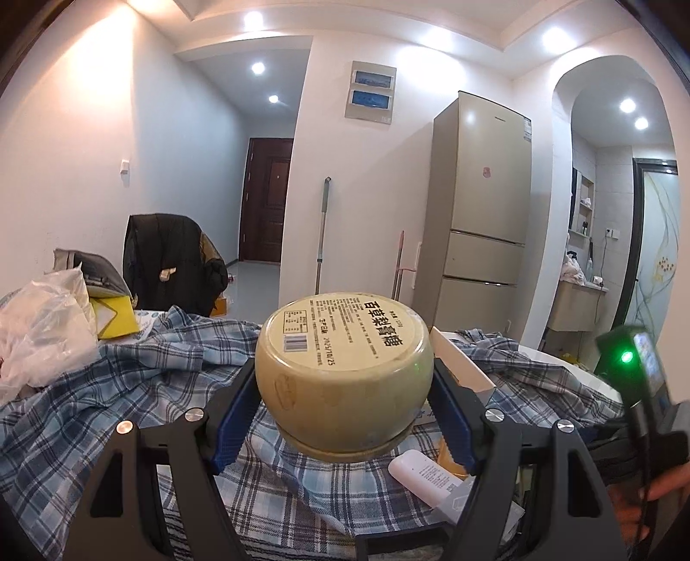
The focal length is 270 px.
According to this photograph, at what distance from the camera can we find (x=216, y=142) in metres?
2.730

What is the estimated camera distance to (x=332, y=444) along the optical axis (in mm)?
79

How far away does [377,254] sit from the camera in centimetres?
178.8

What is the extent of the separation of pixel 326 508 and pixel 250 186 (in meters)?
4.640

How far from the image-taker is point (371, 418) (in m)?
0.077

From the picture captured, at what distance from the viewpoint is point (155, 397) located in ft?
0.778

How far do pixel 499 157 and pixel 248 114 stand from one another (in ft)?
12.455

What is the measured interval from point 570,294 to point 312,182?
6.811 feet

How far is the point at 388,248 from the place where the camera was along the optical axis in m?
1.782

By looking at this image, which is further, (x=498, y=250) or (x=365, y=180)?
(x=365, y=180)

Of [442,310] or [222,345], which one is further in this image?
[442,310]

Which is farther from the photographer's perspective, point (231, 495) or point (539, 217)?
point (539, 217)

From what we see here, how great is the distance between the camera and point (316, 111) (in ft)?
4.948

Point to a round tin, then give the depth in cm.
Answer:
(345,367), 7.9 cm

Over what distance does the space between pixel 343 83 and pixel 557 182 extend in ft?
5.370

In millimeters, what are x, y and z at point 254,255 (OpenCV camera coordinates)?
(-1555, -624, 4367)

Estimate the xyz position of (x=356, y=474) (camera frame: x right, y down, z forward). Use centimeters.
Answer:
(1.1, 17.0, 20.3)

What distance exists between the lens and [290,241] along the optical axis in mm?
1747
